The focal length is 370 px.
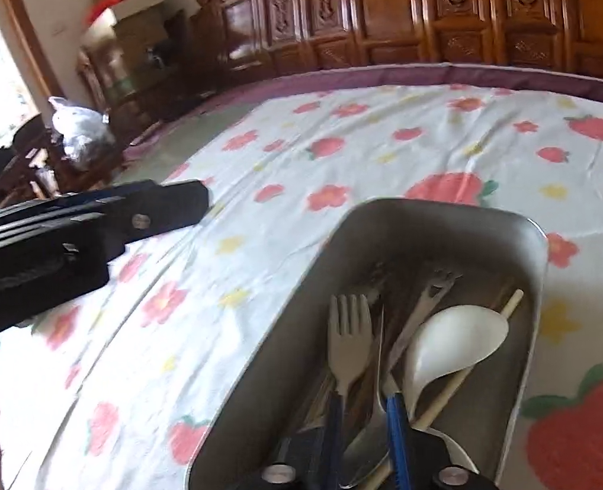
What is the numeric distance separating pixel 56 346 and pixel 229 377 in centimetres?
27.7

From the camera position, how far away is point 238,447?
0.505 ft

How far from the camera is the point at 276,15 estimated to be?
4.308 ft

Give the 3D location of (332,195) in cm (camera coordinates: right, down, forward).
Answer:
(2.9, -4.8, 35.1)

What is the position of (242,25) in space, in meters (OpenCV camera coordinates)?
(-0.306, -1.007, 1.435)

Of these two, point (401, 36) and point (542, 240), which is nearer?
point (542, 240)

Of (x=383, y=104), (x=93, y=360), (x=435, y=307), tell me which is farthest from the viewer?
(x=383, y=104)

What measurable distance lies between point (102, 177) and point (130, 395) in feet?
5.34

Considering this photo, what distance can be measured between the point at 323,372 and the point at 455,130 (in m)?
0.32

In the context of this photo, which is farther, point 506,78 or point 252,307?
point 506,78

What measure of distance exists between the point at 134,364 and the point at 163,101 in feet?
5.39

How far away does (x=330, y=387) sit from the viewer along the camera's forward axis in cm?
19.9

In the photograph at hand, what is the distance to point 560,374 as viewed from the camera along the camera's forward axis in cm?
15.1

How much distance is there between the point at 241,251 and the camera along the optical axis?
33.5cm

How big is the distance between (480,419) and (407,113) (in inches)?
16.14

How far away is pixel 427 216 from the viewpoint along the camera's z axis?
21.7 centimetres

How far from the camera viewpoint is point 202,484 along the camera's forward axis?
0.434ft

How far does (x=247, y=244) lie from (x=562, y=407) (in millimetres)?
284

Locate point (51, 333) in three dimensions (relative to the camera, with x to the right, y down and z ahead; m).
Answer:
(-0.329, 0.091, 0.382)

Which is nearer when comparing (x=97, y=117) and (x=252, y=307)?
(x=252, y=307)

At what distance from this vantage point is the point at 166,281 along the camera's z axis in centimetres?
34.8

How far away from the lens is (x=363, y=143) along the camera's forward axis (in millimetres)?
421

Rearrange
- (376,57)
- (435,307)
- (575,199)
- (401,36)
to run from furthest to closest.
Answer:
(376,57) > (401,36) > (575,199) > (435,307)
